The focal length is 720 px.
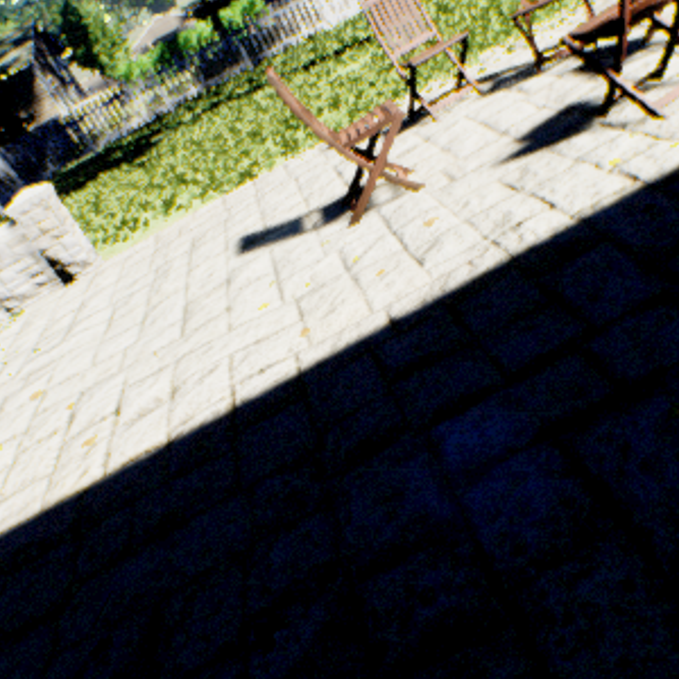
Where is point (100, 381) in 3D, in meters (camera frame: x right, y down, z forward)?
(-1.60, 0.29, 4.98)

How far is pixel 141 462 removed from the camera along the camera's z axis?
12.0 feet

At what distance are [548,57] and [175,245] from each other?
3.88 m

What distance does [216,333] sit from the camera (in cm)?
468

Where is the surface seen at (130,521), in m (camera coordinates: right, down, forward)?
(-0.92, 0.81, 3.23)

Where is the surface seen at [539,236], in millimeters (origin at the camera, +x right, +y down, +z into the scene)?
(1021, -518, 3623)

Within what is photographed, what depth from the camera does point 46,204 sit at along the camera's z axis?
7.76m

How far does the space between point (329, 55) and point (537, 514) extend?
14660 millimetres

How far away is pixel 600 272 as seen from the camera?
10.0ft

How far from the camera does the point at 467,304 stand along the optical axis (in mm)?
3398

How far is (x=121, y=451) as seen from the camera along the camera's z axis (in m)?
3.89

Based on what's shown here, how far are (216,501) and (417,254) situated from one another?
74.8 inches

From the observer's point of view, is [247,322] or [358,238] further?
[358,238]

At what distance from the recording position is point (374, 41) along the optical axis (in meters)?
13.6

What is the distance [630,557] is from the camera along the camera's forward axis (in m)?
1.84

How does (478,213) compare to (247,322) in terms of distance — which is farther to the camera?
(247,322)

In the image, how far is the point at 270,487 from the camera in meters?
2.92

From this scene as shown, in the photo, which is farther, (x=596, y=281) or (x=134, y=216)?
(x=134, y=216)

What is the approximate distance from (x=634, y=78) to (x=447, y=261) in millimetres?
2246

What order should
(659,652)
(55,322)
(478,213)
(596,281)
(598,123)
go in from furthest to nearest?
(55,322) → (598,123) → (478,213) → (596,281) → (659,652)

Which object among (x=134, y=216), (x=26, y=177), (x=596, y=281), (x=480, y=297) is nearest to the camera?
(x=596, y=281)

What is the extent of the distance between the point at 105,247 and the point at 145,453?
6.08 metres

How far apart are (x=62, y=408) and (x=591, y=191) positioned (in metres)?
3.58
